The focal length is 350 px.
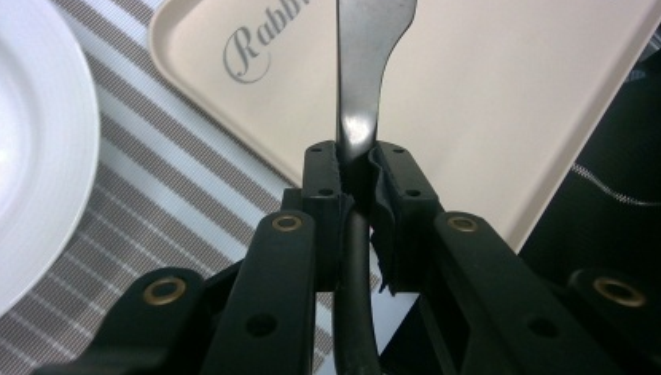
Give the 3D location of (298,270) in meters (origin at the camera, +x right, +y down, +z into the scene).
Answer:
(-0.006, 0.015, 0.063)

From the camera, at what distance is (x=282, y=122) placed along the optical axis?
218 millimetres

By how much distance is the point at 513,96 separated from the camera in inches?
9.88

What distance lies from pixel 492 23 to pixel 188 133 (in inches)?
9.09

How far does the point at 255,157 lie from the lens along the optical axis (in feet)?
0.71

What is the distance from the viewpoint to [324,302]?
0.21m

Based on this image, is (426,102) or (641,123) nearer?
(426,102)

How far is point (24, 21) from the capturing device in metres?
0.17

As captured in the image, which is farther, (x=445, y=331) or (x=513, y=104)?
(x=513, y=104)

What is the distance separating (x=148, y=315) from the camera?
0.06 metres

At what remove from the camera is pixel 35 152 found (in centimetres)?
17.8

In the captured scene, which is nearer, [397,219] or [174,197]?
[397,219]

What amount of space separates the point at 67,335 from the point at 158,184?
93 mm

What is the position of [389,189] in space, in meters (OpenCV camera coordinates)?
(0.015, 0.000, 0.091)

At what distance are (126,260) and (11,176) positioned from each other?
0.07m

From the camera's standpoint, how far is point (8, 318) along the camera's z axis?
0.18 metres

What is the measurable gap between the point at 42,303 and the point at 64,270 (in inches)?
0.77

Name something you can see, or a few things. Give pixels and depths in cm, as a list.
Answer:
- knife [367,67]: 10.2 cm
